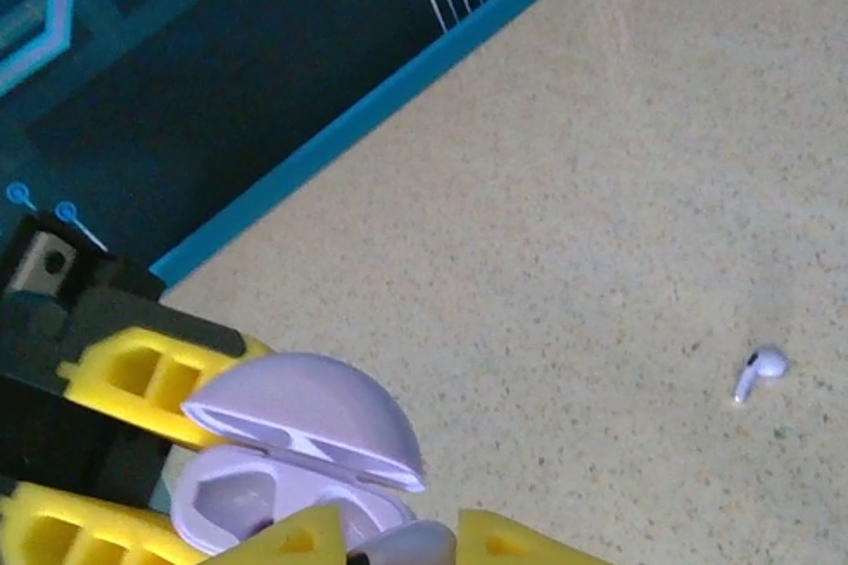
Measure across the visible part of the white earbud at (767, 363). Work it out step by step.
Real span ≈ 2.6 cm
Endpoints: (738, 382), (783, 353)
Span in the image = √((783 - 738)² + (382 - 353)²) = 54 px
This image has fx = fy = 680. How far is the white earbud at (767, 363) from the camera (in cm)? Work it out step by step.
Distance from the camera = focal length · real span / span in the image = 680 · 2.6 / 54 = 32.7 cm
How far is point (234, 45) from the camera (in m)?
0.644
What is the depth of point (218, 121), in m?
0.669
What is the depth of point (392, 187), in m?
0.587
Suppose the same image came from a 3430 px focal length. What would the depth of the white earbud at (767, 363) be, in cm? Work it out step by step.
Distance from the camera = focal length · real span / span in the image = 3430 · 2.6 / 54 = 165.1 cm
